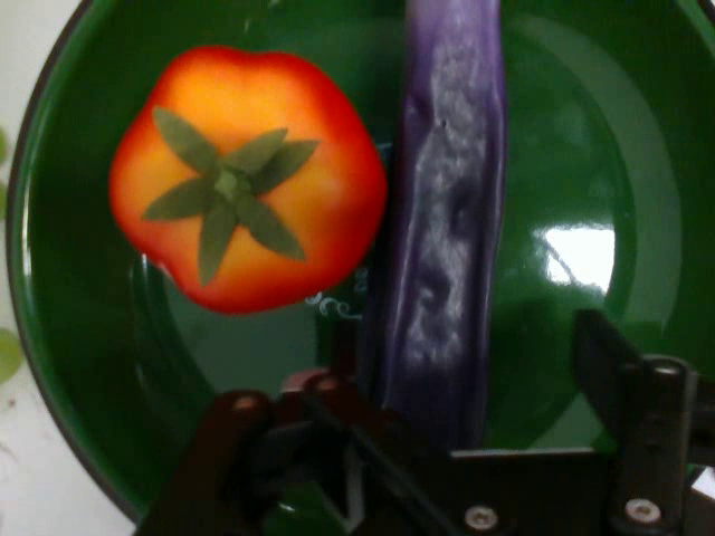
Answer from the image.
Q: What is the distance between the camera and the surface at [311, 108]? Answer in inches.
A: Close to 6.8 in.
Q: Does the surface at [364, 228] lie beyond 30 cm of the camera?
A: no
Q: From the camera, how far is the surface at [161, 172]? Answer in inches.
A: It's roughly 6.8 in from the lens.
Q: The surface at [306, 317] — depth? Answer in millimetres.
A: The depth is 230 mm.
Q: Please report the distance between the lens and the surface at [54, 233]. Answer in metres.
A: Approximately 0.206 m.
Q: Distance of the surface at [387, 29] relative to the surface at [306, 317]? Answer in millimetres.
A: ~99 mm
